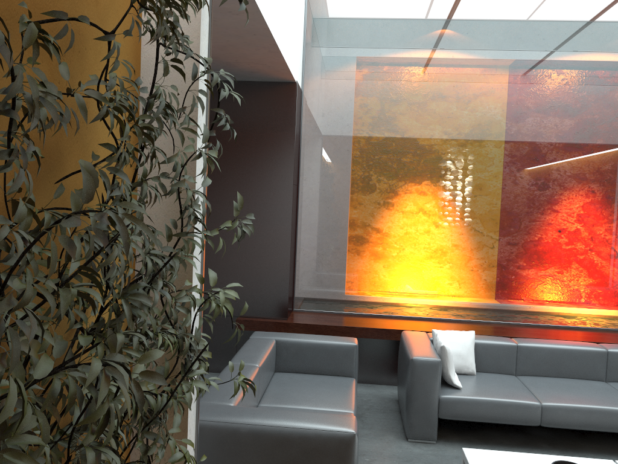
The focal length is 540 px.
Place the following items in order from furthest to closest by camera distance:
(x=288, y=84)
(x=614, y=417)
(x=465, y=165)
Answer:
(x=465, y=165)
(x=288, y=84)
(x=614, y=417)

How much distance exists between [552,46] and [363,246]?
2.86 m

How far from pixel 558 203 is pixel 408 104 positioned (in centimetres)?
188

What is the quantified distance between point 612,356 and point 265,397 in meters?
3.01

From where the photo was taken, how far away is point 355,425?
2.78 meters

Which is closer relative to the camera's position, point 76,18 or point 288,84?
point 76,18

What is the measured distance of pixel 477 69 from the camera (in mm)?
5633

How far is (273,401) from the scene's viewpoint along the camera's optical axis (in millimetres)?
3793

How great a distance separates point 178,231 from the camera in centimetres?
224

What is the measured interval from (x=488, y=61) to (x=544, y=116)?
0.82 metres

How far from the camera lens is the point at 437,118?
5.69 meters

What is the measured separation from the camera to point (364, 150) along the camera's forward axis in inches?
228

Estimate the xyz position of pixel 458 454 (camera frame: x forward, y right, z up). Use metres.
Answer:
(3.95, 1.11, -1.64)

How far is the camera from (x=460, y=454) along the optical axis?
12.9 ft

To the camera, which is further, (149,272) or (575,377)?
(575,377)

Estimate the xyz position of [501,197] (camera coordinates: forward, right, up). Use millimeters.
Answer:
(5677, 2039, 362)

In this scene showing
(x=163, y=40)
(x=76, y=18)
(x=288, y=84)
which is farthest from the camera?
(x=288, y=84)

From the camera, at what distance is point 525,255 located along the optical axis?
5681 millimetres

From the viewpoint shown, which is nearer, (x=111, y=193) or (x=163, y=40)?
(x=111, y=193)

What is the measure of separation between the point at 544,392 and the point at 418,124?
292 cm

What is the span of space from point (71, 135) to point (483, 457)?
128 inches

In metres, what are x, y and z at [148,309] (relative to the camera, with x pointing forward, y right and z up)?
(1.69, -0.51, -0.24)

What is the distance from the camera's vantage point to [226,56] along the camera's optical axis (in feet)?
14.8
